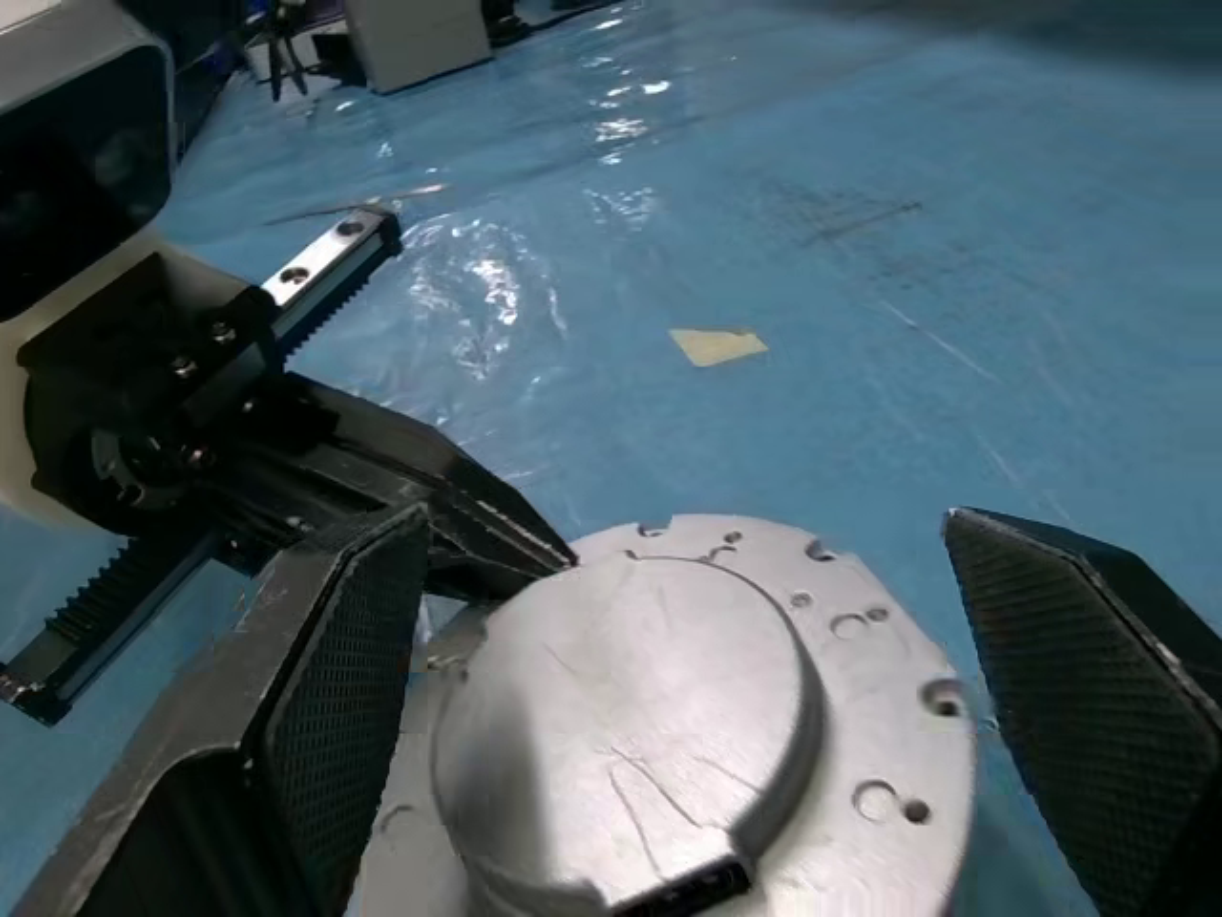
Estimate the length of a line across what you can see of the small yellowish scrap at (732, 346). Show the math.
Real size: about 3.0 cm
Endpoints: (678, 346), (766, 346)
Size in pixels = 766 - 678 = 88 px
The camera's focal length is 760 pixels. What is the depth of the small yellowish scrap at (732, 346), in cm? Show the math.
Depth = focal length * real size / size in pixels = 760 * 3.0 / 88 = 25.9 cm
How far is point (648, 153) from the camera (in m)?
0.425
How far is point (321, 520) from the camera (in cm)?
13.0
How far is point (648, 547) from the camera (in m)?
0.133
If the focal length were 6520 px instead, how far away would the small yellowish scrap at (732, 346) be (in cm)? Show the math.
Depth = focal length * real size / size in pixels = 6520 * 3.0 / 88 = 222.3 cm
